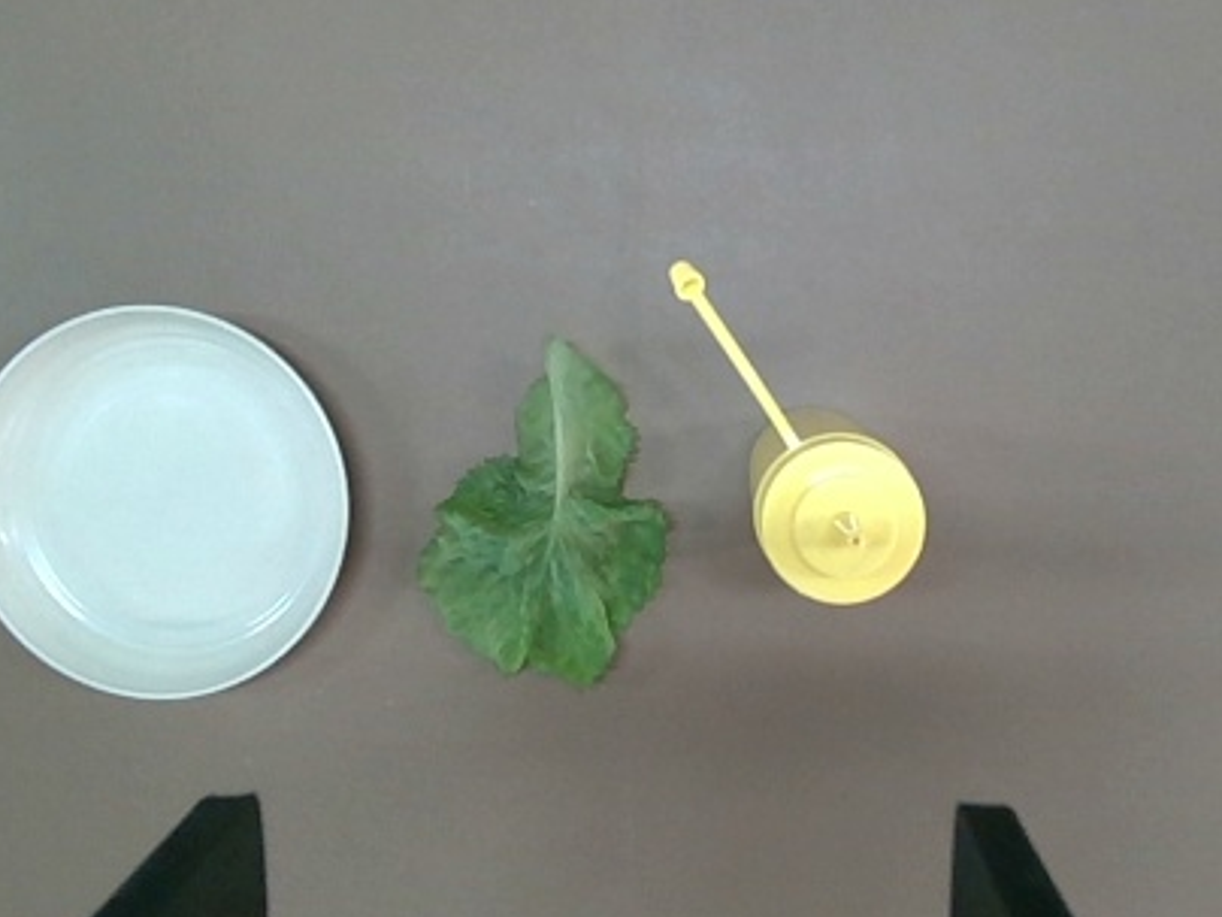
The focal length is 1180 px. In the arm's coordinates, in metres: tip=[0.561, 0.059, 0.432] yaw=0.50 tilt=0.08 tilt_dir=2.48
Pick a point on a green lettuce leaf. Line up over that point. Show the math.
Green lettuce leaf: at (542, 543)
Where the gripper would land: (695, 489)
Gap right in the picture ~ -0.076 m
Gap up in the picture ~ -0.024 m
Picture right, in the arm's axes = (cos(yaw), sin(yaw)) = (cos(0.50), sin(0.50)) = (0.878, 0.479)
Picture up, in the arm's axes = (-sin(yaw), cos(yaw)) = (-0.479, 0.878)
Move = gap right * picture right + gap up * picture up = -0.076 * (0.878, 0.479) + (-0.024) * (-0.479, 0.878) = (-0.055, -0.057) m
Goal = tip + move = (0.561, 0.059) + (-0.055, -0.057) = (0.506, 0.002) m
Distance to move = sqrt((-0.055)**2 + (-0.057)**2) = 0.079 m
Lined up before the move (within 0.02 m)? 0.079 >= 0.02, so no
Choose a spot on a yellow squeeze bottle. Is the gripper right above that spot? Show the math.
Yellow squeeze bottle: at (836, 516)
Where the gripper would land: (695, 489)
Gap right in the picture ~ 0.056 m
Gap up in the picture ~ 0.008 m (measured parallel to the ground, though from here the point appears below the landing spot)
Picture right, in the arm's axes = (cos(yaw), sin(yaw)) = (cos(0.50), sin(0.50)) = (0.878, 0.479)
Picture up, in the arm's axes = (-sin(yaw), cos(yaw)) = (-0.479, 0.878)
Move = gap right * picture right + gap up * picture up = 0.056 * (0.878, 0.479) + 0.008 * (-0.479, 0.878) = (0.045, 0.034) m
Goal = tip + move = (0.561, 0.059) + (0.045, 0.034) = (0.606, 0.093) m
Distance to move = sqrt(0.045**2 + 0.034**2) = 0.056 m
Lined up (within 0.02 m)? 0.056 >= 0.02, so no
